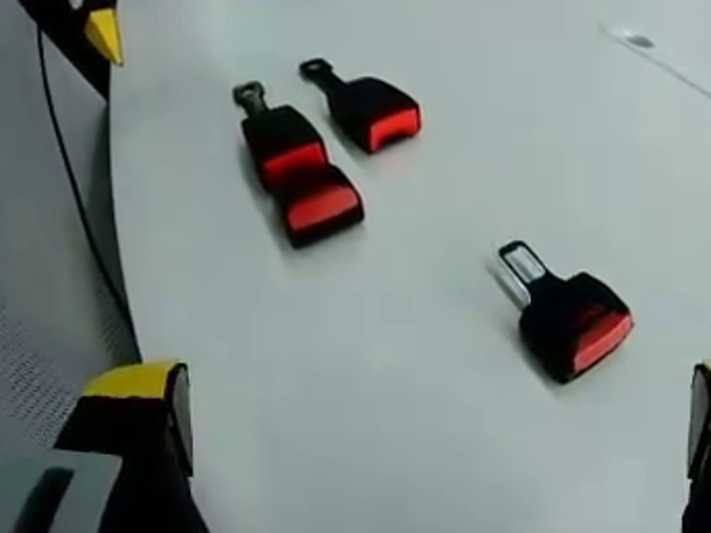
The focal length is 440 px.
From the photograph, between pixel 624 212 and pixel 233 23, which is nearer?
pixel 624 212

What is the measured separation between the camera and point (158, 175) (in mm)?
330

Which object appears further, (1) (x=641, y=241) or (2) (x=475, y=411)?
(1) (x=641, y=241)

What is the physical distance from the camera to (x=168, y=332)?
247mm

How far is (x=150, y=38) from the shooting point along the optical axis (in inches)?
19.25

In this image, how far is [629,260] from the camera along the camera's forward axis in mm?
256

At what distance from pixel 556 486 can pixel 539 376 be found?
0.063m

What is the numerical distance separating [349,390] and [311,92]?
0.278 m

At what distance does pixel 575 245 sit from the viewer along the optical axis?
26.7 cm

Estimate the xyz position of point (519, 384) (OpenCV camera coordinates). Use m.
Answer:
(0.084, 0.066, 0.217)

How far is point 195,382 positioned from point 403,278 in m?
0.136

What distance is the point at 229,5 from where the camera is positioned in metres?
0.529

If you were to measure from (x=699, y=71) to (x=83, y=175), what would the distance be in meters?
0.725

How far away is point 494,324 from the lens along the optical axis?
0.787ft

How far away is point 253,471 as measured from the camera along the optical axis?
0.655 feet

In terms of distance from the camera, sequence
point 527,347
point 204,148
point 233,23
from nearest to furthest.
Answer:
point 527,347 < point 204,148 < point 233,23

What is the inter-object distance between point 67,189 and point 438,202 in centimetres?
29.2

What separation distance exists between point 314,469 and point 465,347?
0.104m

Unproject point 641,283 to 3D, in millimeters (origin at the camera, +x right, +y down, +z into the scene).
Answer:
(185, 18, 245)

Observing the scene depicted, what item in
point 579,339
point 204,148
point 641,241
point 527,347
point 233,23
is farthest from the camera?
point 233,23

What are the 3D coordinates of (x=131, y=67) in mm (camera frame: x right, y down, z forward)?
(-280, -221, 441)

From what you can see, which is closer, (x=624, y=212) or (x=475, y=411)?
(x=475, y=411)

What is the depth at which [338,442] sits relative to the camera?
0.208 metres
